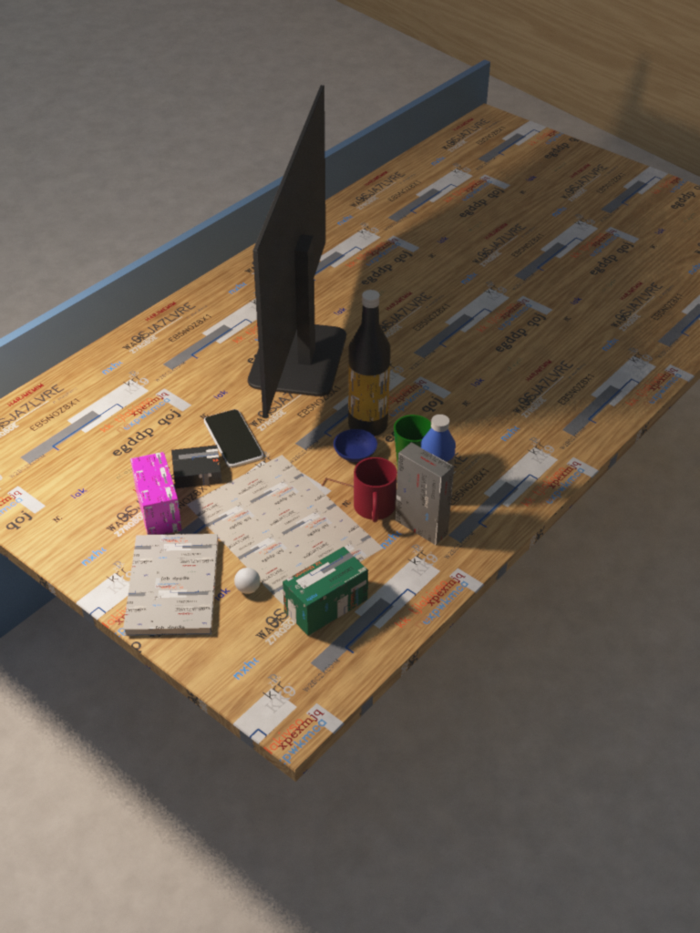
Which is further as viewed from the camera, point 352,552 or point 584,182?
point 584,182

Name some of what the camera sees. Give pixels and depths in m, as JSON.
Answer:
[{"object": "ball", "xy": [247, 580], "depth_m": 1.951}]

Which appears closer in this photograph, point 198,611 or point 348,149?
point 198,611

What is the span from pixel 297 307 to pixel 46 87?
9.084 ft

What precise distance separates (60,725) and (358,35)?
341.4 cm

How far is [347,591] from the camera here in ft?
6.290

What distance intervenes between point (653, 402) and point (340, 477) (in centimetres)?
65.0

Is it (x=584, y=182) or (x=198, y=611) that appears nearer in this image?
(x=198, y=611)

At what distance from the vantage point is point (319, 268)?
8.725 feet

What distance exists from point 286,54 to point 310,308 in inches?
111.58

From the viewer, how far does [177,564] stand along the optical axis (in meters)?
2.003

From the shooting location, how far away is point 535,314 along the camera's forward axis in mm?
2540

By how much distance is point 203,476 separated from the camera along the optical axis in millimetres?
2146

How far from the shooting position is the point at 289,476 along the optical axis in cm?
218.0

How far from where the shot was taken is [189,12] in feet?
16.674

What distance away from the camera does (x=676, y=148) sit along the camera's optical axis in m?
4.150

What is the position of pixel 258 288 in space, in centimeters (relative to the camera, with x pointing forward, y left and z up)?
(195.8, 15.0, 29.3)

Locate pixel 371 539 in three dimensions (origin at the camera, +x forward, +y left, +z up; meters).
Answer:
(2.069, -0.037, -0.127)
